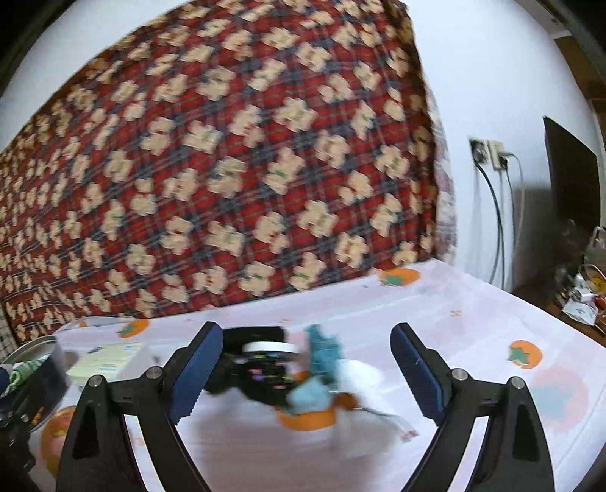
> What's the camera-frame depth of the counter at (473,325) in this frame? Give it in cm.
24.6 centimeters
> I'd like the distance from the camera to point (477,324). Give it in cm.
24.4 centimeters
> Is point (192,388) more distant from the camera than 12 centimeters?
no
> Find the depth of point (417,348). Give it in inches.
3.3 inches
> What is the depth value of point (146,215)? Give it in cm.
37.9 centimeters
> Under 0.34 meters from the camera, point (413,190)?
no
